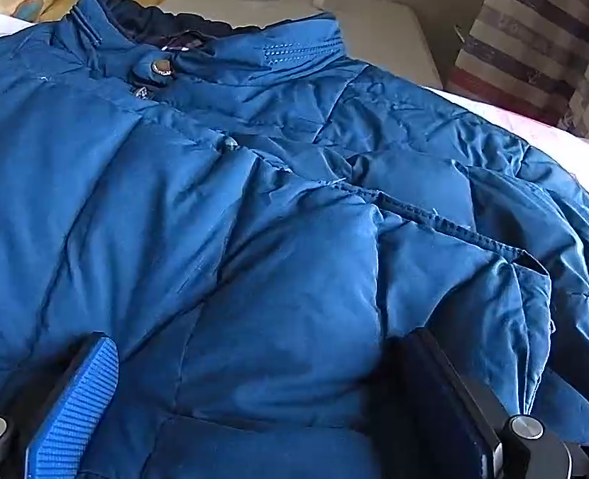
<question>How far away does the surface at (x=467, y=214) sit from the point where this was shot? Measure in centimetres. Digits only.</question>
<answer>15.3</answer>
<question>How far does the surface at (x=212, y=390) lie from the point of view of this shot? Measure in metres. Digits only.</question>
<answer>0.097</answer>
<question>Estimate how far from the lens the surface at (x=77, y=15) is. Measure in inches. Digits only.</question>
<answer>9.4</answer>
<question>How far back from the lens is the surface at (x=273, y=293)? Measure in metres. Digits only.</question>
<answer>0.108</answer>
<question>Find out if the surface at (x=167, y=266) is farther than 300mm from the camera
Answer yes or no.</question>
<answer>no</answer>
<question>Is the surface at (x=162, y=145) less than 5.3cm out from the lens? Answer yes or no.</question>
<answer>no</answer>
